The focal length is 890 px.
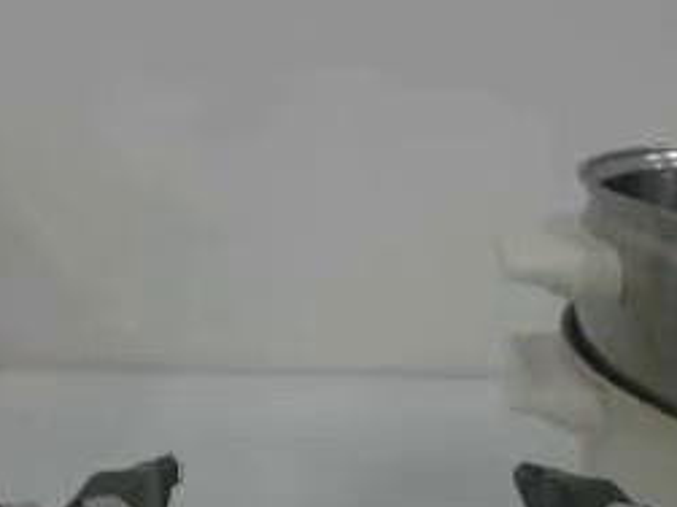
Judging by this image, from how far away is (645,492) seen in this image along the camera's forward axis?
360mm

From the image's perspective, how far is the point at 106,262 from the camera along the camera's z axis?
0.72m

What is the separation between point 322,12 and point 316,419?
0.998 feet

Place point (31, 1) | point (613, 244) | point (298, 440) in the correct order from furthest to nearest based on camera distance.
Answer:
point (31, 1) > point (298, 440) > point (613, 244)

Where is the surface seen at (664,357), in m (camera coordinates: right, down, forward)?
(0.122, 0.039, 0.335)

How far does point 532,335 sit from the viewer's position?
45.5cm

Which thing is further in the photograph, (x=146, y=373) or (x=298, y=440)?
(x=146, y=373)

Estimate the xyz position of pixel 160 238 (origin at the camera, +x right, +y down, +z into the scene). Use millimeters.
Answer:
(-145, -12, 716)

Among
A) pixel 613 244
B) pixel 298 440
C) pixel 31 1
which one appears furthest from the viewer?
pixel 31 1

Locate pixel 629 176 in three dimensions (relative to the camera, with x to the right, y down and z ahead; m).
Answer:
(0.152, -0.040, 0.467)

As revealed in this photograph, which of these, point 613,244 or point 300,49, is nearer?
point 613,244

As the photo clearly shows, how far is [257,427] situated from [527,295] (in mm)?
243

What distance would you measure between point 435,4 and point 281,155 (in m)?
0.16

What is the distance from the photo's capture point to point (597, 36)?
26.32 inches

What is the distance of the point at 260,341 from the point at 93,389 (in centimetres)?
13.9

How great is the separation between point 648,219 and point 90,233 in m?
0.50

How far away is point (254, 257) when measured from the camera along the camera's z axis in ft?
2.35

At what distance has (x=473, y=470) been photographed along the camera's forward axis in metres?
0.58

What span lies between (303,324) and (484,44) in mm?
263

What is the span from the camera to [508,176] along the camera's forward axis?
2.284 ft

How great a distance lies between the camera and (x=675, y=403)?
33.3cm

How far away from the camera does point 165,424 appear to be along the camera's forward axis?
644mm
